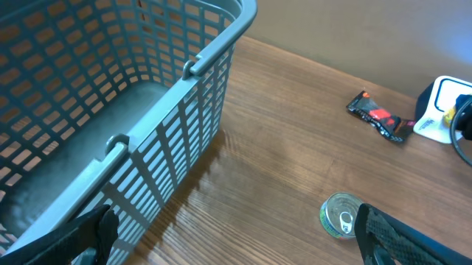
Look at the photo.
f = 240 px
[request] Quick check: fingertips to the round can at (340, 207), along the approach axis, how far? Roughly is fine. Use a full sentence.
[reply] The forward offset of the round can at (340, 207) from the gripper's fingertips along the gripper's pointing direction is 24 cm.
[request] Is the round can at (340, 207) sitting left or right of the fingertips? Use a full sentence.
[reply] To grasp the round can at (340, 207), the jaws have to slide right.
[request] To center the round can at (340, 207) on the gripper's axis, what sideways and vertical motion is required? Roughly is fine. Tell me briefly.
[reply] Move the gripper 18 cm right and 22 cm down.
